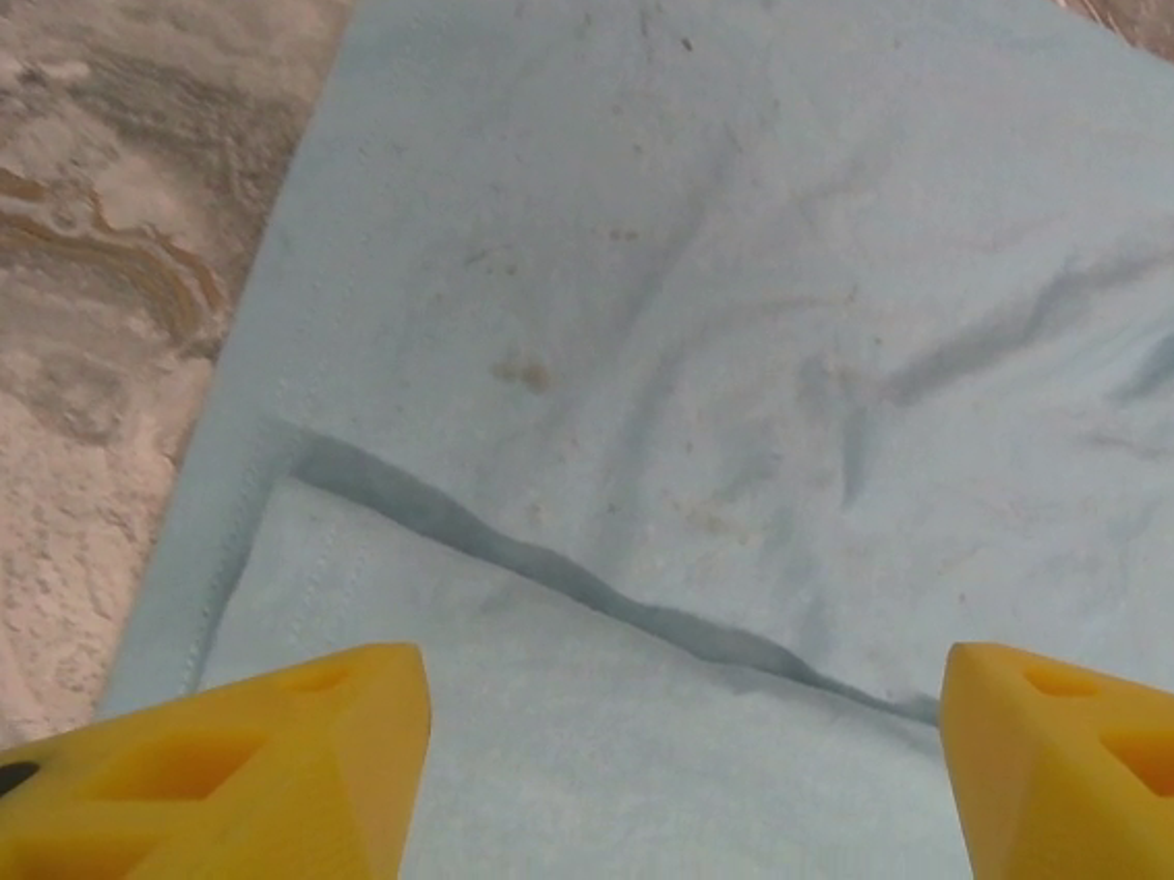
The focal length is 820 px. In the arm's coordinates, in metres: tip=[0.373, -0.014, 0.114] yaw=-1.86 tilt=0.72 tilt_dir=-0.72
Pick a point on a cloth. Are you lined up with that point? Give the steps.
Cloth: at (775, 290)
Where the gripper would land if it went straight down: (537, 621)
Error right in the picture ≈ 0.060 m
Error up in the picture ≈ 0.083 m
Picture right, in the arm's axes = (cos(yaw), sin(yaw)) = (cos(-1.86), sin(-1.86)) = (-0.285, -0.958)
Picture up, in the arm's axes = (-sin(yaw), cos(yaw)) = (0.958, -0.285)
Move = error right × picture right + error up × picture up = 0.060 × (-0.285, -0.958) + 0.083 × (0.958, -0.285) = (0.062, -0.081) m
New position = tip + move = (0.373, -0.014) + (0.062, -0.081) = (0.435, -0.095) m
Length of the move = √(0.062² + (-0.081)²) = 0.102 m
Lined up (within 0.02 m)? 0.102 ≥ 0.02, so no
